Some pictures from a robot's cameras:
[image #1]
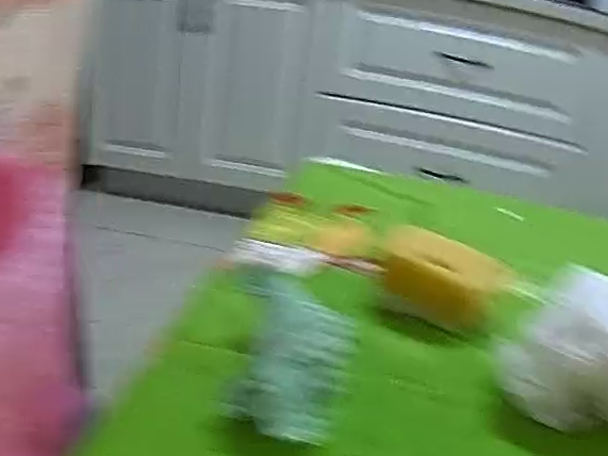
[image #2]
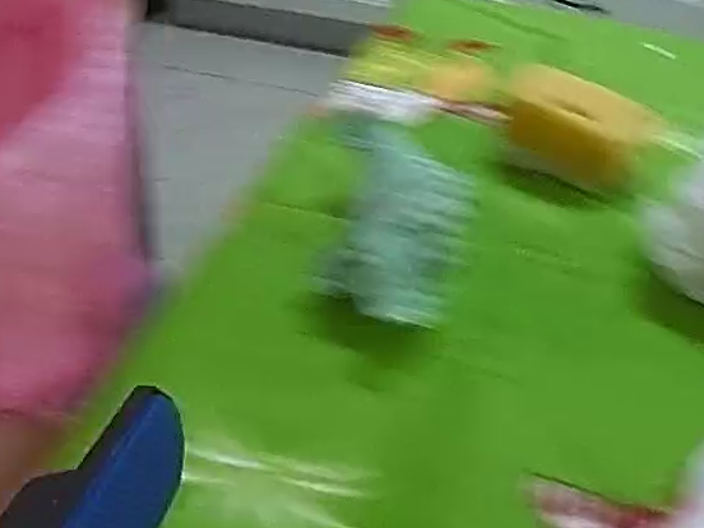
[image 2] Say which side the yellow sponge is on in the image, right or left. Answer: right
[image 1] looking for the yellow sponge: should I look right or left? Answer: right
